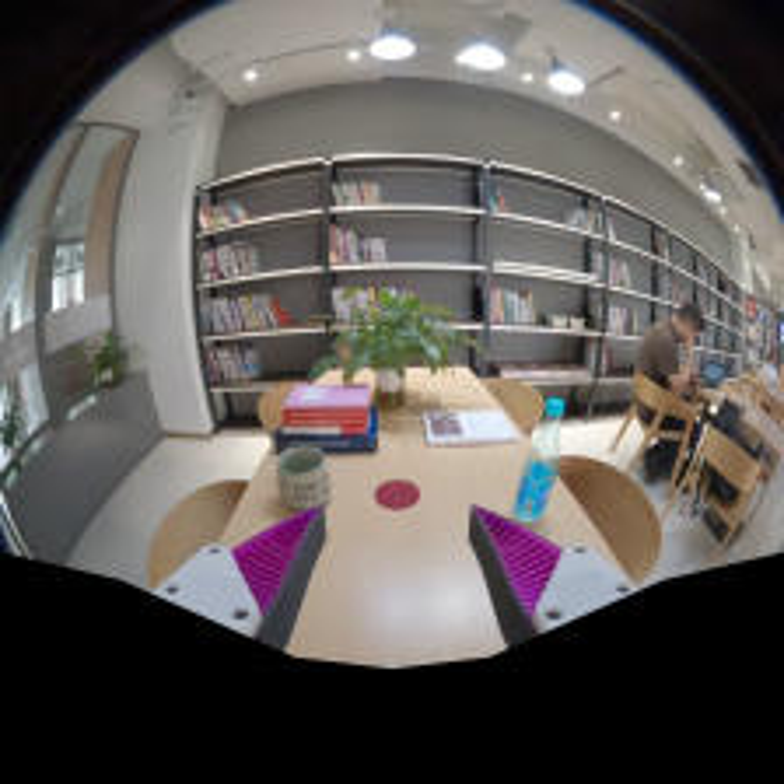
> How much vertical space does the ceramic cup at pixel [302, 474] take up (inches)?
3.6
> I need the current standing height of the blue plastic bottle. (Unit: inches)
8.7
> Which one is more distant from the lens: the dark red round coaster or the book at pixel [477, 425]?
book
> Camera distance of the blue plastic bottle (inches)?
18.0
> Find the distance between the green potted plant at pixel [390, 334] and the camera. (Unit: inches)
33.3
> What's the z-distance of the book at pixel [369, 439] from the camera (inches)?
28.1
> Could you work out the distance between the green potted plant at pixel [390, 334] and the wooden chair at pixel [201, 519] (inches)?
27.4
